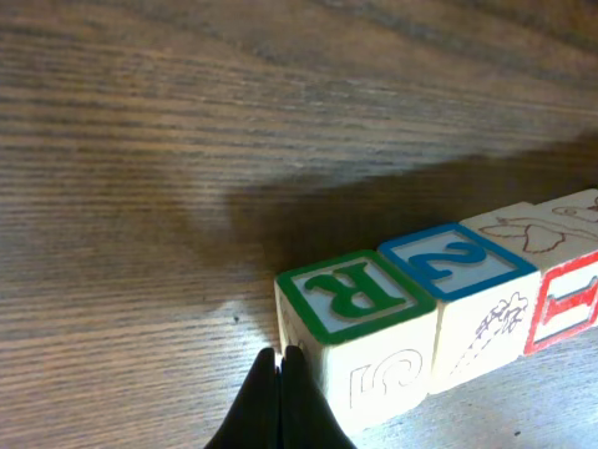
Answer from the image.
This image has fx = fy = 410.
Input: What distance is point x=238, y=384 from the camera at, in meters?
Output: Estimated at 0.117 m.
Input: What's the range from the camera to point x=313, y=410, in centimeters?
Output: 6.6 cm or so.
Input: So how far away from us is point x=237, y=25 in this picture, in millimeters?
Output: It's 79 mm away.
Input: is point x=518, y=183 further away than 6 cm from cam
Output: Yep
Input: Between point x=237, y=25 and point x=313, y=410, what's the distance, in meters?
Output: Around 0.072 m.
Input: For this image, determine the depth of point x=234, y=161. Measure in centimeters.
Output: It's about 9.0 cm away.
